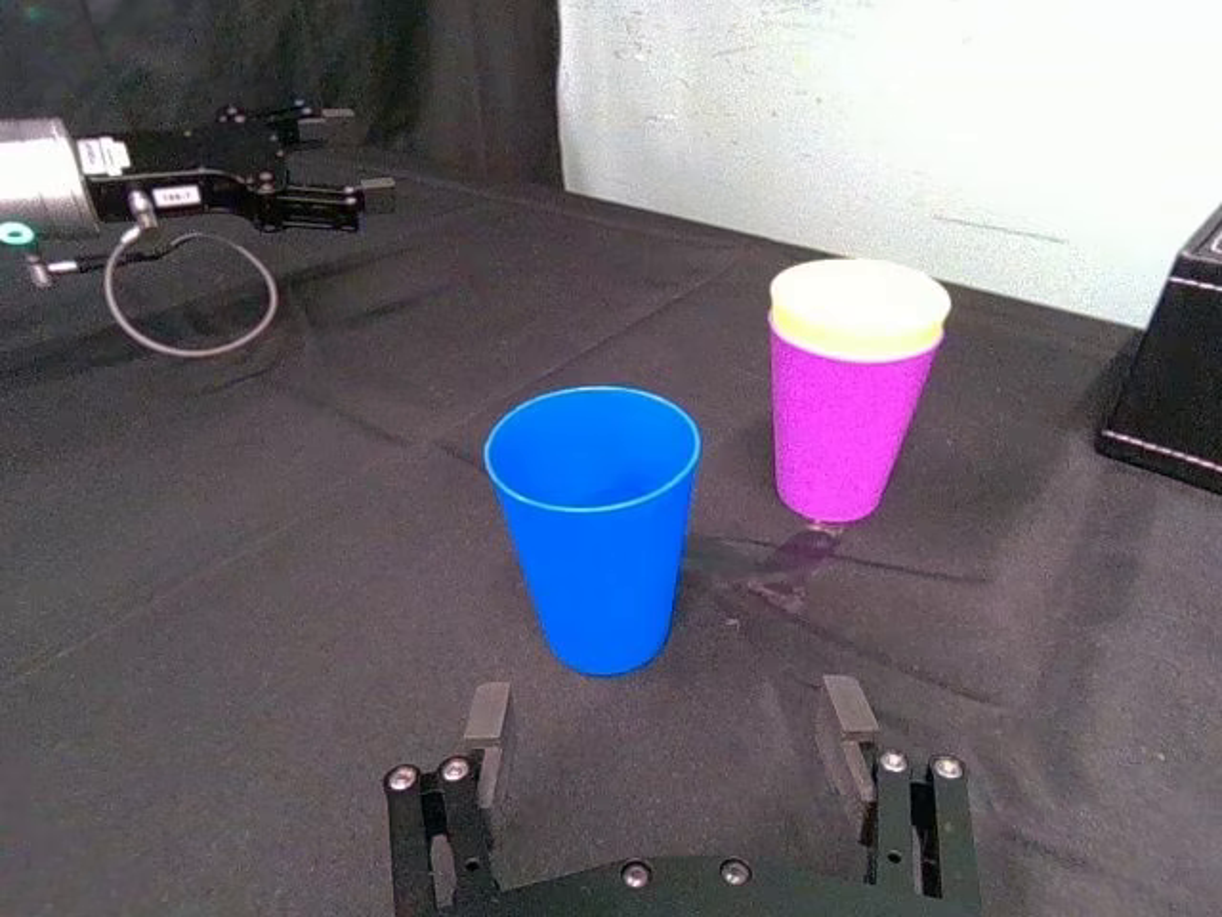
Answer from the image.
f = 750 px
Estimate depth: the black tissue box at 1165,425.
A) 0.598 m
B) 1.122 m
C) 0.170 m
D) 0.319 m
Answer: D
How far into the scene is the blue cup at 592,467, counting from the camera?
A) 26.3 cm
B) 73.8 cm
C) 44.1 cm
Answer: A
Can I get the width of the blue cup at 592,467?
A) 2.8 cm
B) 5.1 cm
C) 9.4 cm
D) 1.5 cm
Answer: B
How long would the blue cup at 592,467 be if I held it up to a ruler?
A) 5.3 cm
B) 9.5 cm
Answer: B
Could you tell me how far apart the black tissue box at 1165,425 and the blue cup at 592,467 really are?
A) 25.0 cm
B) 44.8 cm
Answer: A
